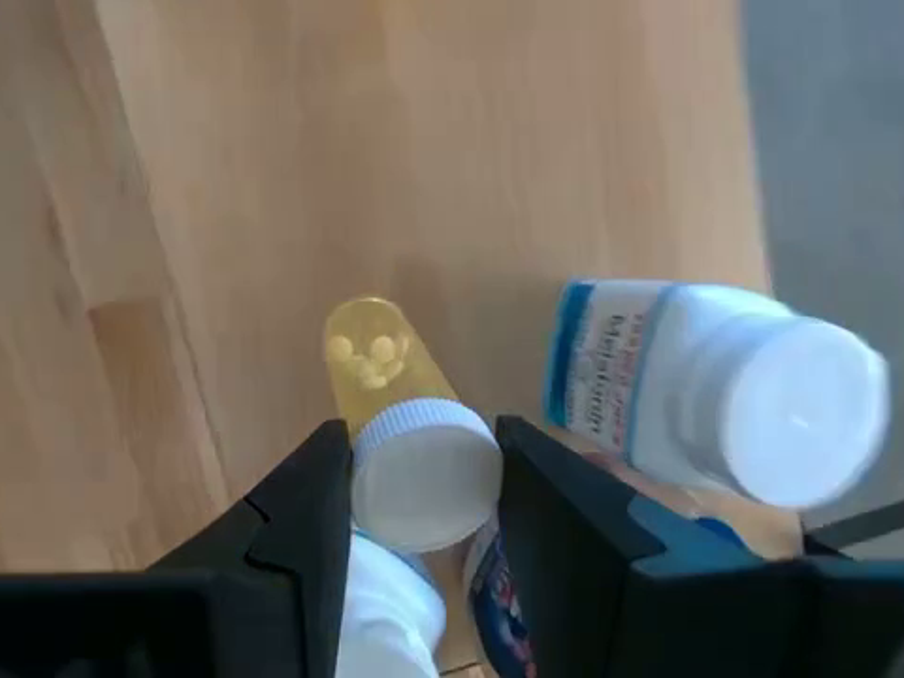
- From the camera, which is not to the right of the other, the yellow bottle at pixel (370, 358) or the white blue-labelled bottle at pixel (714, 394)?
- the yellow bottle
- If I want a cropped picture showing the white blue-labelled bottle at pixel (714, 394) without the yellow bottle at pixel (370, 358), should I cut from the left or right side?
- left
